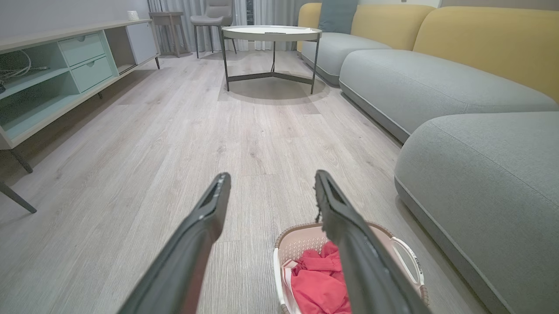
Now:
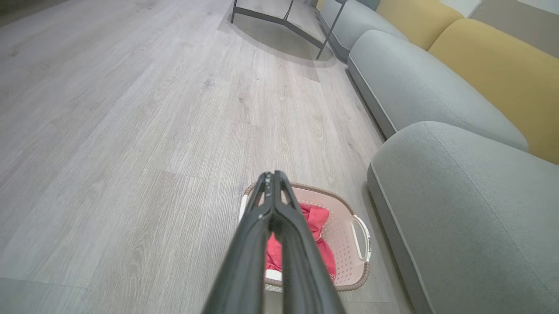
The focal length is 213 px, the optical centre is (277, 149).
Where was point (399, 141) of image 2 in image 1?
[412, 147]
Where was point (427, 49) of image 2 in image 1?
[411, 48]
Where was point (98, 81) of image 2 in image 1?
[129, 178]
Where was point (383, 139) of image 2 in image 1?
[400, 147]
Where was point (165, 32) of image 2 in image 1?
[175, 118]
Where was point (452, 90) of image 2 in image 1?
[449, 79]
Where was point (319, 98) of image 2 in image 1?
[325, 128]
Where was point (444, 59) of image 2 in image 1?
[432, 51]
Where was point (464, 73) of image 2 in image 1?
[458, 57]
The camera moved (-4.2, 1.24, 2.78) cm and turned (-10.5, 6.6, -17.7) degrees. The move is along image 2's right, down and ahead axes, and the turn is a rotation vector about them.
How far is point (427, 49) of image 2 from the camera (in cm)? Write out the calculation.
In image 1: (411, 48)
Lens distortion: small
Corrected for the turn = (411, 48) rotated by (10.5, -6.6, 17.7) degrees = (419, 50)
Shift in x = 419 - 427 = -8 px, too small to triangulate
Depth by eye ≈ 171.5 cm
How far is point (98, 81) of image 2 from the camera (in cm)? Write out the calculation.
In image 1: (129, 178)
Lens distortion: small
Corrected for the turn = (129, 178) rotated by (10.5, -6.6, 17.7) degrees = (92, 85)
Shift in x = 92 - 98 = -6 px, too small to triangulate
Depth by eye ≈ 76.8 cm
